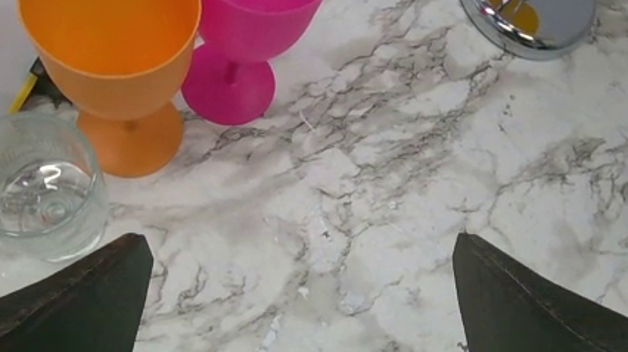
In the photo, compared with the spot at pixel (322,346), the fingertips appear higher.
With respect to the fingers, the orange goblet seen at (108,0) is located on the left.
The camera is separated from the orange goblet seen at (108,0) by 32.2 centimeters.
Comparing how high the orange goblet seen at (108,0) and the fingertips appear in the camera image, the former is higher.
